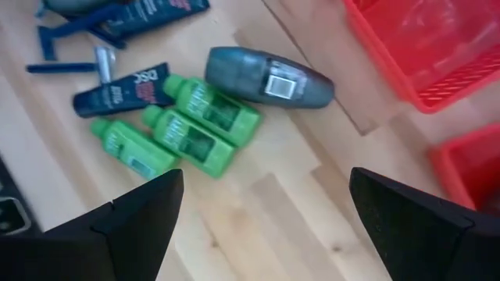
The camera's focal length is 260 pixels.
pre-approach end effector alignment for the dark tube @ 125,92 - 5 inches to the left and 0 inches up.
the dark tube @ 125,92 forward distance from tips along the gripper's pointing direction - 6 inches.
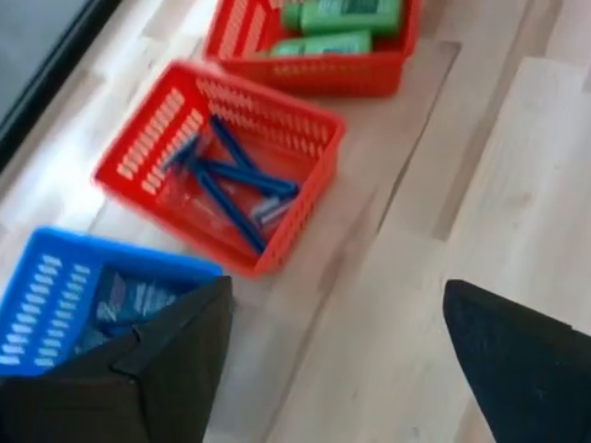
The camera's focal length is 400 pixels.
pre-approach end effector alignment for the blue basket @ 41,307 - 8 inches to the left and 4 inches down.
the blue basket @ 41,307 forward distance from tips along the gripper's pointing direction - 6 inches.
